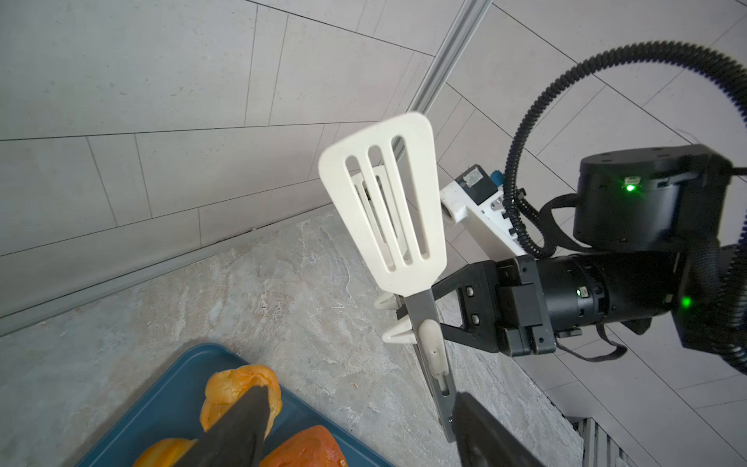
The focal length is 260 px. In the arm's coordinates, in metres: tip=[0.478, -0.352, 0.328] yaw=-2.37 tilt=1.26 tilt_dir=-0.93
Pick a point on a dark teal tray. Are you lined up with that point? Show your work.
Dark teal tray: pixel (164, 414)
Going straight down, the gripper lands: below the picture
Offset right in the picture ≈ -0.111 m
Offset up in the picture ≈ 0.055 m
Picture right, in the arm's axes = (cos(yaw), sin(yaw)) = (cos(-2.37), sin(-2.37)) = (-0.717, -0.697)
Picture up, in the arm's axes = (-sin(yaw), cos(yaw)) = (0.697, -0.717)
Move = offset right × picture right + offset up × picture up = -0.111 × (-0.717, -0.697) + 0.055 × (0.697, -0.717) = (0.118, 0.038) m
New position = tip + move = (0.478, -0.352) + (0.118, 0.038) = (0.596, -0.314) m
Length of the move = √(0.118² + 0.038²) = 0.124 m
Lined up (within 0.02 m)? 0.124 ≥ 0.02, so no
